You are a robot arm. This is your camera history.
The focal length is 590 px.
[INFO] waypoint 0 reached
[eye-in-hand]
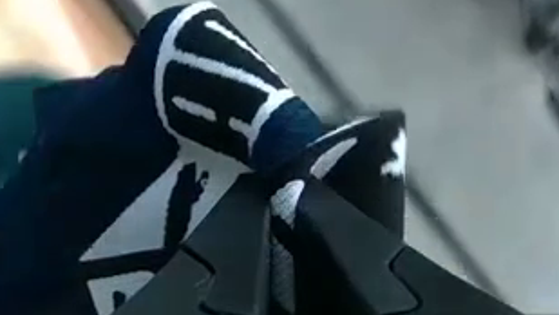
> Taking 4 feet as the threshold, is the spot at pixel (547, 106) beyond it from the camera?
Yes
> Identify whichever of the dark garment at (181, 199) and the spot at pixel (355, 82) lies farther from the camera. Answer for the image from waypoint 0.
The spot at pixel (355, 82)
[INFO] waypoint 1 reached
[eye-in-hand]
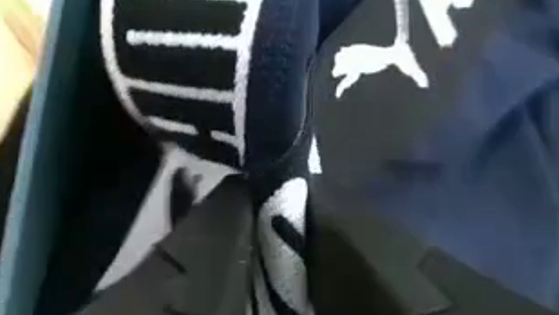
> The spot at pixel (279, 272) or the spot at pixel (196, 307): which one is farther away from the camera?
The spot at pixel (279, 272)
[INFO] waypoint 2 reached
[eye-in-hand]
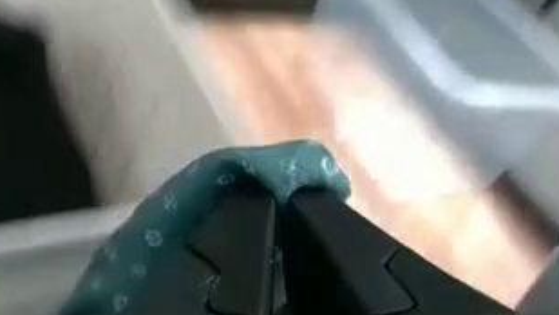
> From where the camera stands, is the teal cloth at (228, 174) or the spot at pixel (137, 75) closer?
The teal cloth at (228, 174)
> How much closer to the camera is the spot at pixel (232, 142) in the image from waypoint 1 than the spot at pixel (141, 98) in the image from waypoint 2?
0.6 feet
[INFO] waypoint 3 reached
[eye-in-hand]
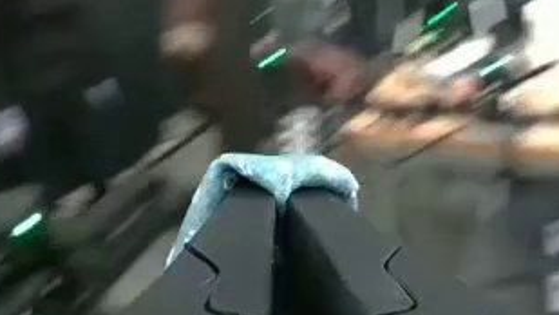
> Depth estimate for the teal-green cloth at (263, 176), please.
0.3 feet
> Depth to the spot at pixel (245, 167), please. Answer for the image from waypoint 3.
0.3 feet
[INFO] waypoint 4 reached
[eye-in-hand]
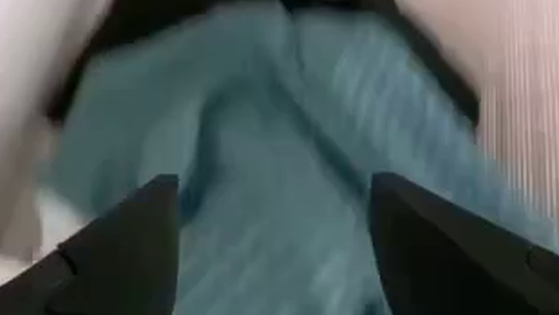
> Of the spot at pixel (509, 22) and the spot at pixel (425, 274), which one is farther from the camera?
The spot at pixel (509, 22)
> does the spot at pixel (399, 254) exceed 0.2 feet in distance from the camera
Yes
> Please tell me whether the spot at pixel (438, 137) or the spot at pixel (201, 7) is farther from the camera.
The spot at pixel (201, 7)
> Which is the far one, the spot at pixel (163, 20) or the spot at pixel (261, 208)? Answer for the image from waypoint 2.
The spot at pixel (163, 20)
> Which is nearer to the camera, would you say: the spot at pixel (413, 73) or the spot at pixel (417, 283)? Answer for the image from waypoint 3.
The spot at pixel (417, 283)
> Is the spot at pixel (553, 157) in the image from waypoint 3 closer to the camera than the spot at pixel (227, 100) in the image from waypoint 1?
No
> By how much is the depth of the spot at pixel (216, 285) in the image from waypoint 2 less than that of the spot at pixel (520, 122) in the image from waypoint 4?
0.9 feet
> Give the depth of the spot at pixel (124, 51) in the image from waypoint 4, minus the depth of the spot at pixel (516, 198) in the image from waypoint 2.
-0.7 feet
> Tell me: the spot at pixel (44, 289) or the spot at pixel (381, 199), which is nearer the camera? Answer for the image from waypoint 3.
The spot at pixel (44, 289)
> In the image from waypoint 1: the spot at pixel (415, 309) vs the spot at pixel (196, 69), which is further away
The spot at pixel (196, 69)
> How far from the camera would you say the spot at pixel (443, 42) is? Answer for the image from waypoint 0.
7.7 feet
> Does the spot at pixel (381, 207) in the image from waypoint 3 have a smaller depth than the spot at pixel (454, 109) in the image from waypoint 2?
No
